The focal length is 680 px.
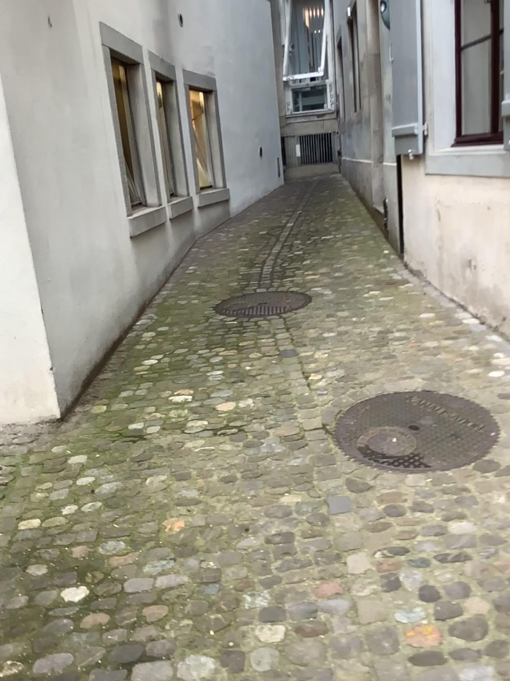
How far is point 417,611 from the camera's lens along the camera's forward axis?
201cm

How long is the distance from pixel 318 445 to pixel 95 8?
3.57 m

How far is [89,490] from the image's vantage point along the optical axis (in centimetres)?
286

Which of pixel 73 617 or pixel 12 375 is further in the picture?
pixel 12 375

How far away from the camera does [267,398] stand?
3.50m

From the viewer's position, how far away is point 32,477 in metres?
3.04

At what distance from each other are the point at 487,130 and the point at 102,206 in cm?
247

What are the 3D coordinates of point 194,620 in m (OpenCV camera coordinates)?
(-0.19, 0.86, 2.08)

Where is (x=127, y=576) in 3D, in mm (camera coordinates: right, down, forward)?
(-435, 805, 2316)

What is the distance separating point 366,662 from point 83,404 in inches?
91.3

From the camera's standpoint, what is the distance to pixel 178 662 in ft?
6.36

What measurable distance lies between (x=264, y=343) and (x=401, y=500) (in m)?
1.85

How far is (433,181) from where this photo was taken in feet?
15.5

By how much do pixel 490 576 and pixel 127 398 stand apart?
86.6 inches

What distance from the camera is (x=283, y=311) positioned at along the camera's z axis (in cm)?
478

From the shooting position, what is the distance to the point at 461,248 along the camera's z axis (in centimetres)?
430

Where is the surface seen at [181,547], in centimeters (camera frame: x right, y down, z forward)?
(-26, 74, 243)

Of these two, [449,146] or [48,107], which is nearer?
[48,107]

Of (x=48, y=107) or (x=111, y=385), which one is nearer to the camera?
(x=48, y=107)

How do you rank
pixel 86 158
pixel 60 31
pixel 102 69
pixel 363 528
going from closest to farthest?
pixel 363 528 → pixel 60 31 → pixel 86 158 → pixel 102 69

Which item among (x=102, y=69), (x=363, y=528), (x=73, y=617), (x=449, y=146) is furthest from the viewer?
(x=102, y=69)

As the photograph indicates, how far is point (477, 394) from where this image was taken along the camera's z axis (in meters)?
3.26

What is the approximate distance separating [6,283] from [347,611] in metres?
2.34
